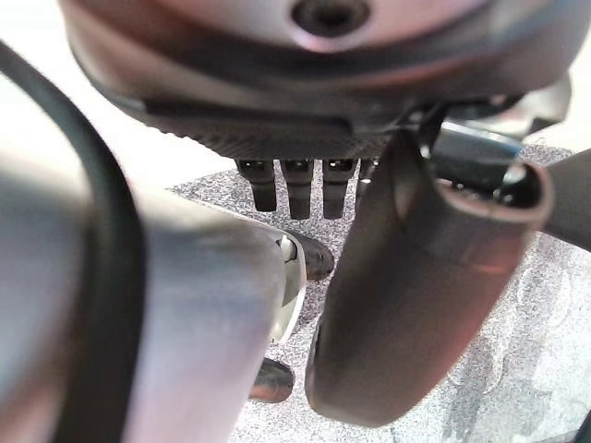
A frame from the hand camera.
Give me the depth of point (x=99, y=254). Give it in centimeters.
The depth is 6.9 centimeters.
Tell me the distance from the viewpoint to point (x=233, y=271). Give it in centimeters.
About 11.3 centimeters.
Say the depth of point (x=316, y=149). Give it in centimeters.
Close to 7.8 centimeters.
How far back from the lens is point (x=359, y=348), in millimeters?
About 83 millimeters.
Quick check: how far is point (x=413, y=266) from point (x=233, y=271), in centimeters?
I get 7.5 centimeters.
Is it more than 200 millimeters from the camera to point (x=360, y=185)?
no
